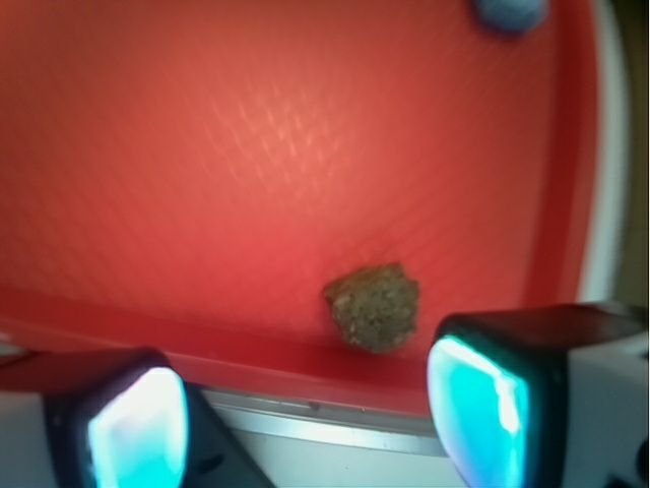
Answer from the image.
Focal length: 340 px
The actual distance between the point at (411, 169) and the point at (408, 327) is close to 2.6 inches.
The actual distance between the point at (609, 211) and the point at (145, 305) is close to 9.0 inches.
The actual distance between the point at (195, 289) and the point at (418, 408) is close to 4.1 inches.
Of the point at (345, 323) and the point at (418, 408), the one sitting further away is the point at (418, 408).
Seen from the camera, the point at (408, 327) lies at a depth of 4.9 inches.
